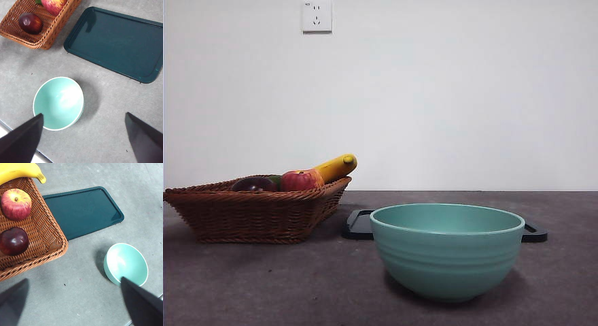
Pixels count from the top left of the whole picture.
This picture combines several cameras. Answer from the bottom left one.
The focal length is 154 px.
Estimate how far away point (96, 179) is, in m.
0.61
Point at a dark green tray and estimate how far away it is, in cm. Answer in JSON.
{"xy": [83, 210], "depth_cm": 50.1}
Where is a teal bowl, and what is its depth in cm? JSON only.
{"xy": [126, 263], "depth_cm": 45.8}
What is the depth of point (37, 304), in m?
0.34
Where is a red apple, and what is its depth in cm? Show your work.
Position in the image: (16, 203)
Opposite edges: (16, 189), (16, 220)
Apparent span = 220 - 189 = 31 px
Real span ≈ 7.2 cm
Depth = focal length · real span / apparent span = 154 · 7.2 / 31 = 35.8 cm
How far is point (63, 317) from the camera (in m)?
0.34
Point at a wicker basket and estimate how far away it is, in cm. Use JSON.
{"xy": [49, 235], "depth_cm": 38.2}
